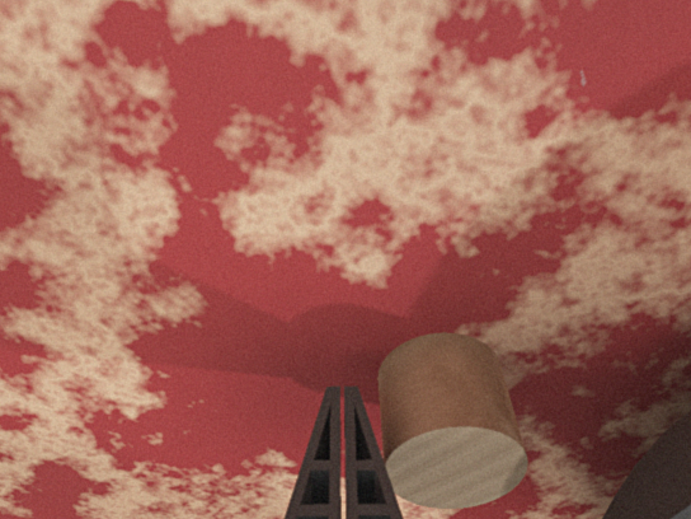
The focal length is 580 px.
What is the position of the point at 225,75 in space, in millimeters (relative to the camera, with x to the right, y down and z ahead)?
(-21, -32, 100)

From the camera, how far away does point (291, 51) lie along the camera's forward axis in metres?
0.098

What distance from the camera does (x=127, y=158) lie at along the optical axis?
4.31 inches

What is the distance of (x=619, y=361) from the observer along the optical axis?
5.66 inches

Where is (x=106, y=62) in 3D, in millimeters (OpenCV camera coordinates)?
(-41, -34, 99)

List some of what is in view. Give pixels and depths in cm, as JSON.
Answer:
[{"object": "cylinder", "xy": [449, 422], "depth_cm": 11.7}]

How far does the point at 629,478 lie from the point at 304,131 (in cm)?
10.4

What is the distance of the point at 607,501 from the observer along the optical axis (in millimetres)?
183

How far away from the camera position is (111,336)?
0.453 ft

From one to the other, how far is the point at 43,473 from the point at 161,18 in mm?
144

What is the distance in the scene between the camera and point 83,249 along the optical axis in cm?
12.2

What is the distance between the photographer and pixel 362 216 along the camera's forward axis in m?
0.118

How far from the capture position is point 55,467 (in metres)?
0.171

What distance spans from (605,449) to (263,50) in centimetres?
14.3

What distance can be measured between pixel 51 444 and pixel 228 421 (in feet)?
0.174
